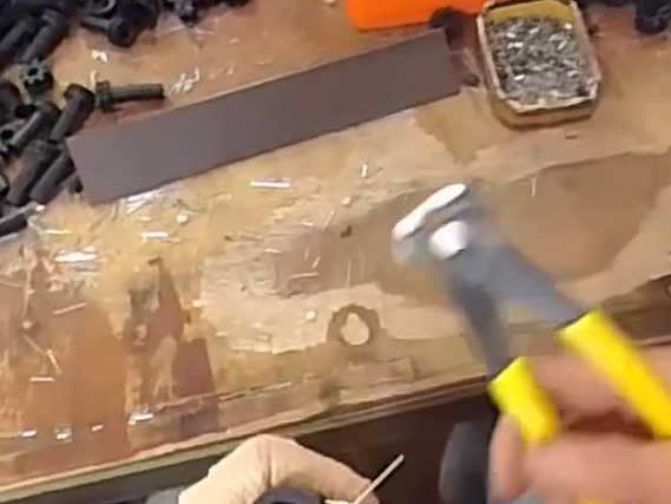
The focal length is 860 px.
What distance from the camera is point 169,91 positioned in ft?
1.71

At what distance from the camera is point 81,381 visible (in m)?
0.43

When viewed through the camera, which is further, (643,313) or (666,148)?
(666,148)

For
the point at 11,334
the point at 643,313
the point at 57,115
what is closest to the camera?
the point at 643,313

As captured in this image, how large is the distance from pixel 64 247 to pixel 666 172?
1.077 feet

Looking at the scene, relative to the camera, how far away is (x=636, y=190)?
0.45m

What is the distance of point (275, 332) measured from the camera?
43.8cm

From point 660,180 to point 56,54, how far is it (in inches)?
14.65

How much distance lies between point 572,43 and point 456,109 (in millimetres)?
79

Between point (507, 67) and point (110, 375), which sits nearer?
point (110, 375)

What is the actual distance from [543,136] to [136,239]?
229 millimetres

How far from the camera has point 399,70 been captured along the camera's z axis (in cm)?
49.0

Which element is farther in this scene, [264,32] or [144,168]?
[264,32]

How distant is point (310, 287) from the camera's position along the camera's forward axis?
449mm

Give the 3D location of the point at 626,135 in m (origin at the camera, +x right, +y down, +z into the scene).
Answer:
(0.161, -0.065, 0.465)

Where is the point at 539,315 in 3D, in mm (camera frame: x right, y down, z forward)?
(67, 21, 279)

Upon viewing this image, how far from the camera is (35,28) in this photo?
0.55 metres

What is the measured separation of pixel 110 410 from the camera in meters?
0.43

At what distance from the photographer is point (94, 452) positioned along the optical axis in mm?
420

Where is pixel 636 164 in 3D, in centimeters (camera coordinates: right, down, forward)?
(16.4, -4.8, 45.7)

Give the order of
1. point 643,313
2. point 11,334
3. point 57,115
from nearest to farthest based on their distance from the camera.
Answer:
point 643,313
point 11,334
point 57,115

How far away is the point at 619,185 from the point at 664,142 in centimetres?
3.8

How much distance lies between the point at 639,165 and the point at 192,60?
10.82 inches
